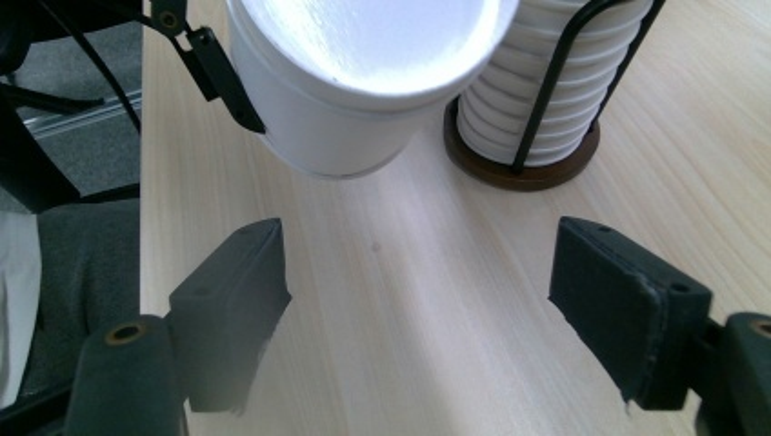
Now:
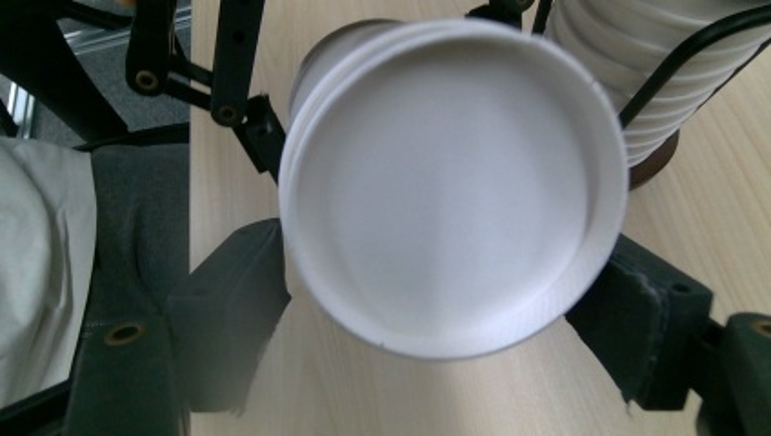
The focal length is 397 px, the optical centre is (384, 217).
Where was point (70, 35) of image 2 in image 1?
[28, 121]
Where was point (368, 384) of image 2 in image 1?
[334, 399]
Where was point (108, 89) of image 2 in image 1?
[64, 171]
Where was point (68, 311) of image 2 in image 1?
[4, 377]
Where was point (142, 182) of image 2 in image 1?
[93, 236]
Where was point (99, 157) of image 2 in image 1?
[46, 216]
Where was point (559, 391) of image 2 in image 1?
[529, 379]
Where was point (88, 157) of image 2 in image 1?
[34, 217]
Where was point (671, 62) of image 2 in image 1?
[564, 44]
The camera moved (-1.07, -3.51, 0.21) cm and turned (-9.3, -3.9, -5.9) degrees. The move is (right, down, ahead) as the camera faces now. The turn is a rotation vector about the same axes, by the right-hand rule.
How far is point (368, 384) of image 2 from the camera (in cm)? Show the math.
Same point in image 1: (334, 399)
Lens distortion: small
Corrected for the turn = (334, 399) rotated by (9.3, 3.9, 5.9) degrees = (349, 321)
Disparity in y = 321 - 384 = -63 px
Pixels from centre = 321 - 217 = 104 px
Depth = (focal length * move down - pixels from centre * move ahead) / disparity = (397 * (-3.51) - 104 * 0.21) / (-63) = (-1393.47 - 21.84) / (-63) = -1415.31 / (-63) = 22.5 cm
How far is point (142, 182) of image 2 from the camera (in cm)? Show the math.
Same point in image 1: (93, 236)
Lens distortion: small
Corrected for the turn = (93, 236) rotated by (9.3, 3.9, 5.9) degrees = (133, 144)
Disparity in y = 144 - 182 = -38 px
Pixels from centre = 144 - 217 = -73 px
Depth = (focal length * move down - pixels from centre * move ahead) / disparity = (397 * (-3.51) - (-73) * 0.21) / (-38) = (-1393.47 - (-15.33)) / (-38) = -1378.14 / (-38) = 36.3 cm
